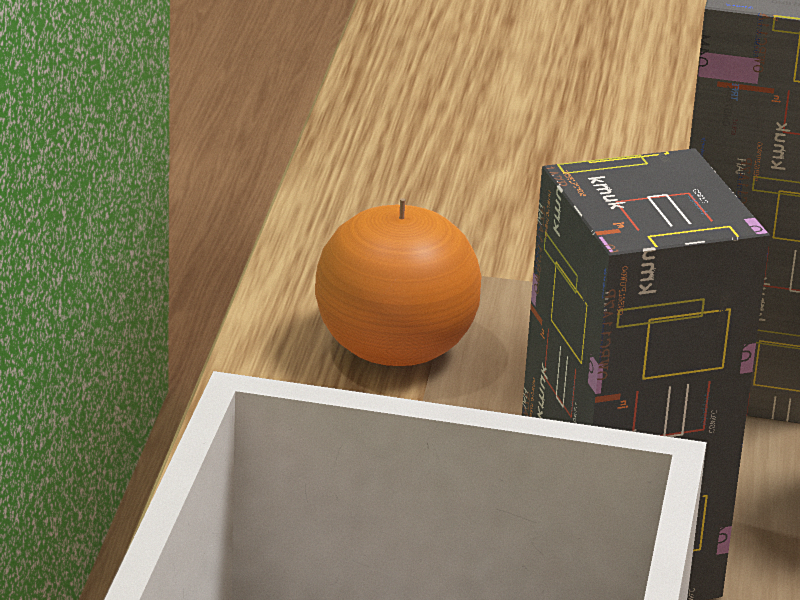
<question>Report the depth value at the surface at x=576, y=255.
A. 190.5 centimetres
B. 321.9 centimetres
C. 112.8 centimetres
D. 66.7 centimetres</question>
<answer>C</answer>
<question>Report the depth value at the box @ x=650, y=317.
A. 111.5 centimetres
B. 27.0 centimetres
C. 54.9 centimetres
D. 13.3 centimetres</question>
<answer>A</answer>
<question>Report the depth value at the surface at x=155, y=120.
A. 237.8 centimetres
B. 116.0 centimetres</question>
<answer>A</answer>
